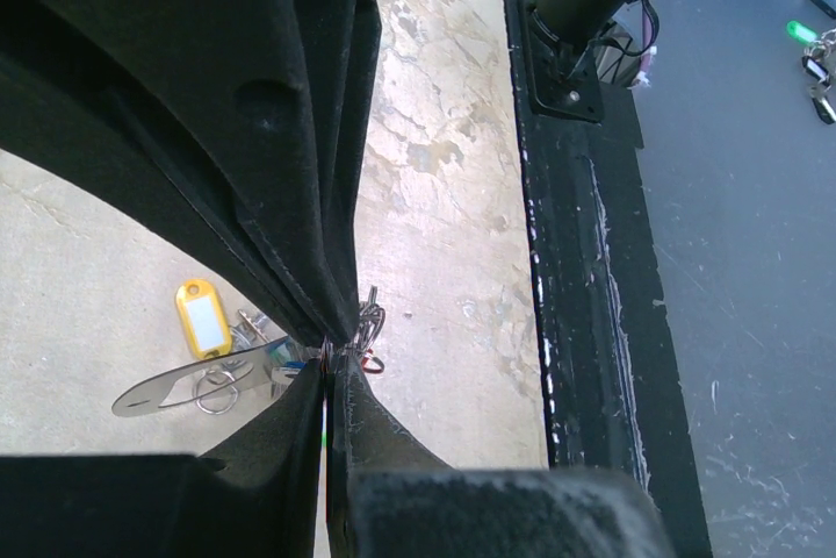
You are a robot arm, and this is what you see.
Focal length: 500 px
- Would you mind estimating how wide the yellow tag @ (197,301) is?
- Probably around 2.3 centimeters.
